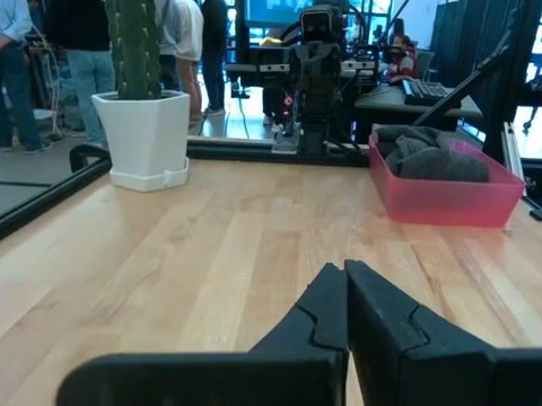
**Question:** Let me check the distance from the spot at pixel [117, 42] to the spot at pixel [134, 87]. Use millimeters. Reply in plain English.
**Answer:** I'd say 64 mm.

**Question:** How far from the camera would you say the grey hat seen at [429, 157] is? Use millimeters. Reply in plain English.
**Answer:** 519 mm from the camera.

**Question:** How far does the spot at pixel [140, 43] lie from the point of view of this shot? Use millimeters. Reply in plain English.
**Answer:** Around 552 mm.

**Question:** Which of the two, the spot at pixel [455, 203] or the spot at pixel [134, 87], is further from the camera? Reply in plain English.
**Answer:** The spot at pixel [134, 87], I'd say.

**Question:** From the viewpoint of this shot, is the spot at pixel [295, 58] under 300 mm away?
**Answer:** No

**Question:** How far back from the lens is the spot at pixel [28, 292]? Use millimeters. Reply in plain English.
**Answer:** Its depth is about 374 mm.

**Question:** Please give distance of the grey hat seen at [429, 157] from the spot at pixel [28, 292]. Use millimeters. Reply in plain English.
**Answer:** About 512 mm apart.

